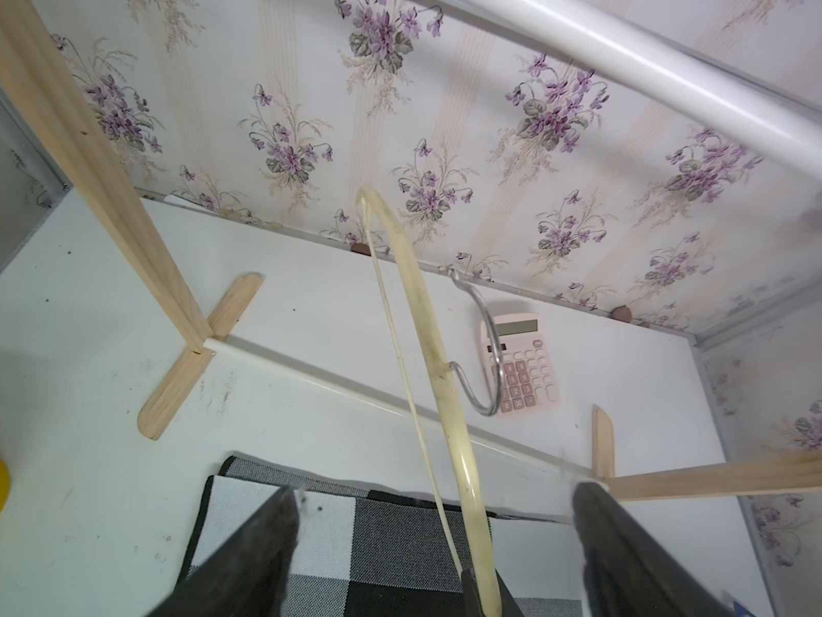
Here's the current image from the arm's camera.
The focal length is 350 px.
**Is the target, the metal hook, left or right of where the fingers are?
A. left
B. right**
B

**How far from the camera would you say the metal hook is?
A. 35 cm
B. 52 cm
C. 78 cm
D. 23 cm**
B

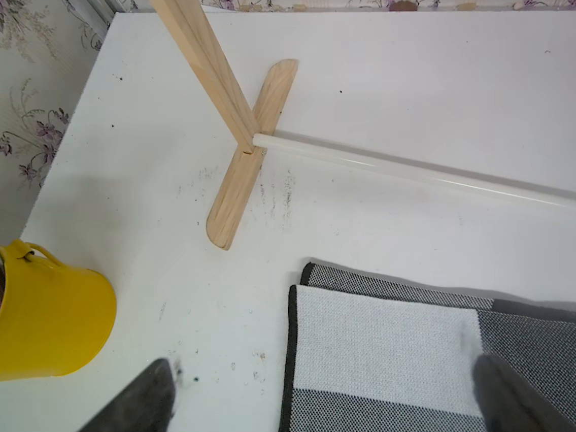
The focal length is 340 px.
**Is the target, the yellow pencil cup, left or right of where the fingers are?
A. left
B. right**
A

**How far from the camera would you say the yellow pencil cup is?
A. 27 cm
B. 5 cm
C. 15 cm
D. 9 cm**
A

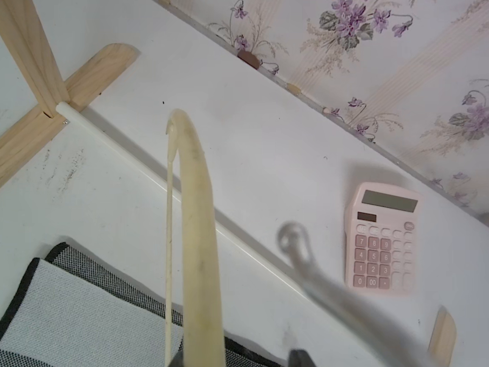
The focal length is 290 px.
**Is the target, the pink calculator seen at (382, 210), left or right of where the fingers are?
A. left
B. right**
B

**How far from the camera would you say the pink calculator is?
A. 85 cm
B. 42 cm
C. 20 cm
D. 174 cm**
B

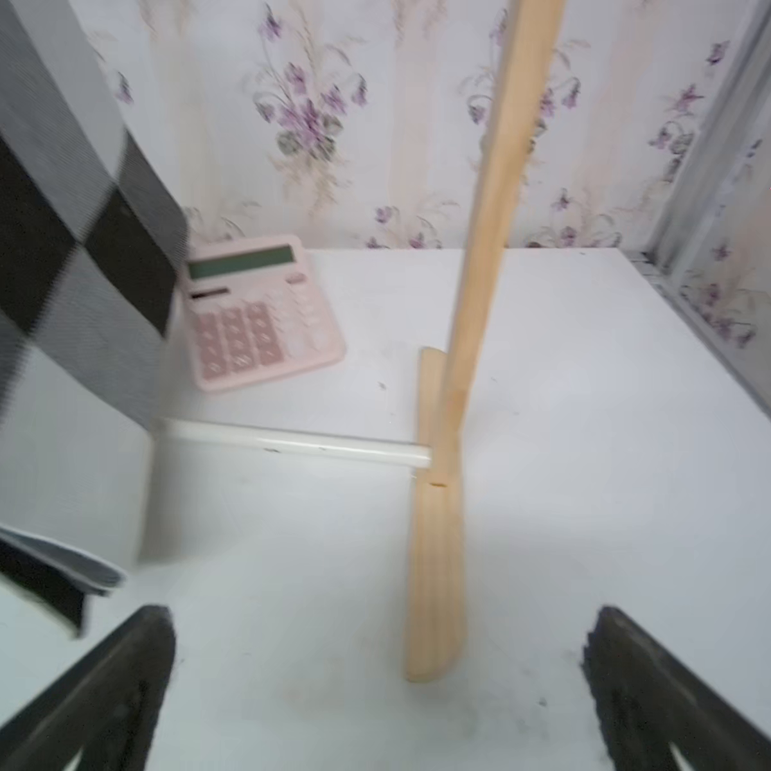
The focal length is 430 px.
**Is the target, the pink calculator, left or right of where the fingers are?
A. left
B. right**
A

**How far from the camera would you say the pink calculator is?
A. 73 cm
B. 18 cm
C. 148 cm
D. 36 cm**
D

